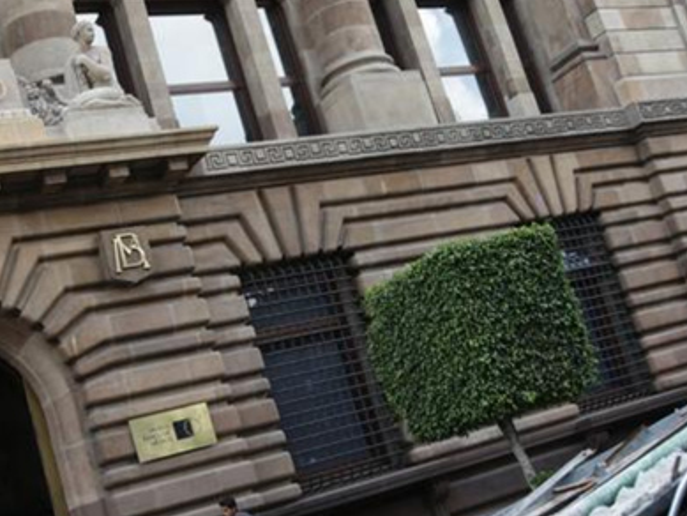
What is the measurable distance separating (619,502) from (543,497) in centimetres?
113

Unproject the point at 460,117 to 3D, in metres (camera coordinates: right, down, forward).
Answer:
(2.38, -2.85, 22.55)

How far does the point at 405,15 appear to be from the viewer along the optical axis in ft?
73.2

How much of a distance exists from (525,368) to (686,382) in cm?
765

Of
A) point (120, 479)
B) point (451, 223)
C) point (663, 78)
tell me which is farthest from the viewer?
point (663, 78)

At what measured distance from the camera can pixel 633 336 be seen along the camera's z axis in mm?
21569

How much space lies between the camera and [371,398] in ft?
59.5

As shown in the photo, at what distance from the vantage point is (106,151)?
1579cm

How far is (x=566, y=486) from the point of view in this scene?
19.2 feet

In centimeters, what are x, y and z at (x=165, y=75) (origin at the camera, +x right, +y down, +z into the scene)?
(-321, -326, 1966)

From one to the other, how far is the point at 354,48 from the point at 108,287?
719cm

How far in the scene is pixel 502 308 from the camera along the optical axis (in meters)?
15.2

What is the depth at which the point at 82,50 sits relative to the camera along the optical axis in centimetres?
1682

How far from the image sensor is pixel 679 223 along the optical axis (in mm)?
22280

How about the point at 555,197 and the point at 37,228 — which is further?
the point at 555,197

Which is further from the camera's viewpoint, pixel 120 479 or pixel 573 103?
pixel 573 103

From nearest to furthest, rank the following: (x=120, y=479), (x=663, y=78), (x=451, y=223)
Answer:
(x=120, y=479), (x=451, y=223), (x=663, y=78)

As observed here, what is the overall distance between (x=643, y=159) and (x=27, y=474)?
13.7 m

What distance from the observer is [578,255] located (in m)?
21.6

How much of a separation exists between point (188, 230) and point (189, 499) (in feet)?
14.2

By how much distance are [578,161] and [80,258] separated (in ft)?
34.7

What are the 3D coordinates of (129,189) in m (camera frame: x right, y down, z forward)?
(-3.23, -1.02, 16.41)

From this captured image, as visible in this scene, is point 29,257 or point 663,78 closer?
point 29,257
